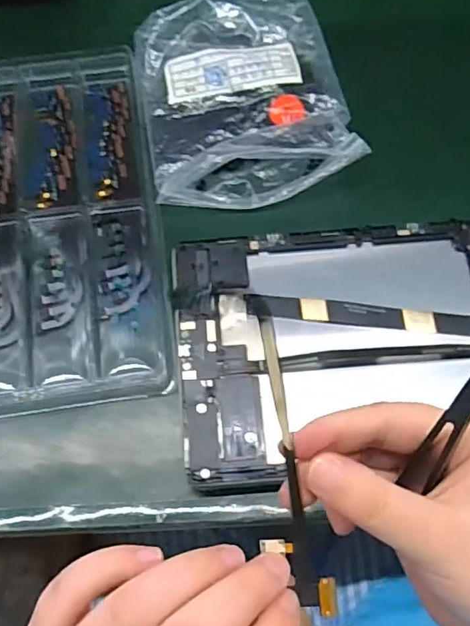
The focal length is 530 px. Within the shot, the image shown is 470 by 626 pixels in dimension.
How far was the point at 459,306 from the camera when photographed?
32.2cm

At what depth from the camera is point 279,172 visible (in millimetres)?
392

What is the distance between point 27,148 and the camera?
401 mm

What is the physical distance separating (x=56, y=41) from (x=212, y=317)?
0.42 metres

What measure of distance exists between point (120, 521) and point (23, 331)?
134 millimetres

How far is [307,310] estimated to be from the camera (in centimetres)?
31.9

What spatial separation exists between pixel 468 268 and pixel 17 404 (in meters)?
0.28

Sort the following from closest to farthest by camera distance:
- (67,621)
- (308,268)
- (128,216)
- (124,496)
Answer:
(67,621), (124,496), (308,268), (128,216)

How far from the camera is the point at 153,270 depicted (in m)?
0.35

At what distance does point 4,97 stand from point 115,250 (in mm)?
165

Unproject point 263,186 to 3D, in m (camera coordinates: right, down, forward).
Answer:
(0.020, -0.088, 0.384)

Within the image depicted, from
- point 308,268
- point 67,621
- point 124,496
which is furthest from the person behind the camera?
point 308,268

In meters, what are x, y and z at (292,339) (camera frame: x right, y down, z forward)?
(0.034, 0.016, 0.315)

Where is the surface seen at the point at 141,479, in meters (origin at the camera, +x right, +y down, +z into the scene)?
(-0.055, 0.098, 0.305)

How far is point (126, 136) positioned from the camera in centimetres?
40.7

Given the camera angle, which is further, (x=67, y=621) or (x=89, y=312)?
(x=89, y=312)

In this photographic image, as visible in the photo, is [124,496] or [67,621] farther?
[124,496]

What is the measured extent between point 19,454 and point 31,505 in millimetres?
30

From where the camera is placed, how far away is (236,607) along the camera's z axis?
14.8 cm

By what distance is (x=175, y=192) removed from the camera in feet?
1.23

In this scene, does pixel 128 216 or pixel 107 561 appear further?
pixel 128 216

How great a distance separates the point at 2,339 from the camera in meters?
0.34

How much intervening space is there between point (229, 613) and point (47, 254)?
276mm
